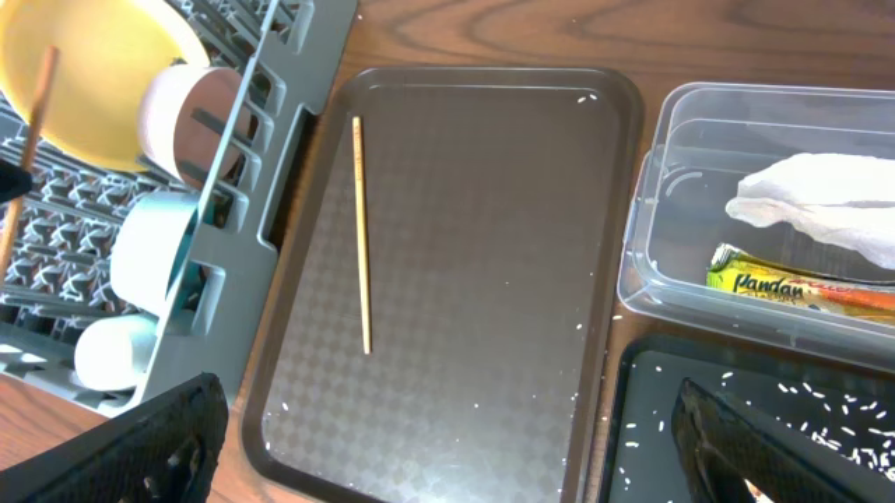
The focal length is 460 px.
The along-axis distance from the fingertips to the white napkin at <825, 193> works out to 21.5 cm.
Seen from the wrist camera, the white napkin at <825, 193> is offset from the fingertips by 25.1 cm to the right.
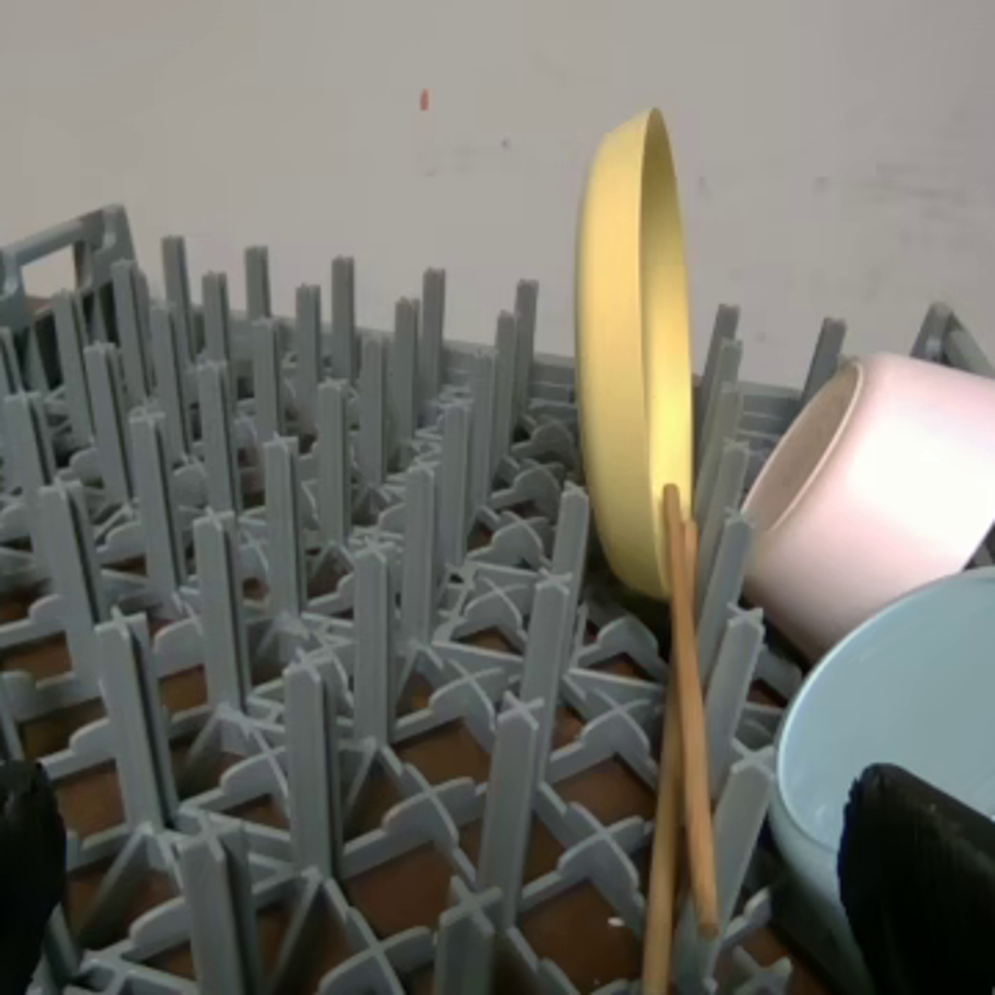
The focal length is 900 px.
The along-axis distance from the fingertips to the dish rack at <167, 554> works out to 24.6 cm.
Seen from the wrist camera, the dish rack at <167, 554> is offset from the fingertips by 11.1 cm to the left.
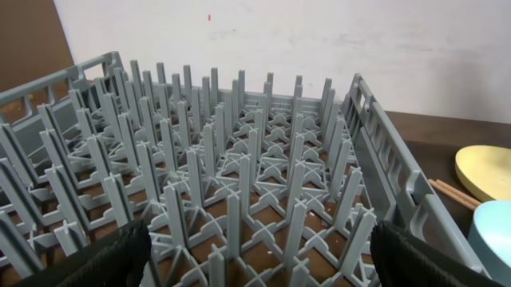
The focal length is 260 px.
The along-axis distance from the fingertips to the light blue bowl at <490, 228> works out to 14.1 cm.
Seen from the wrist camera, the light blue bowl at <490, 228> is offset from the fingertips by 25.4 cm to the right.
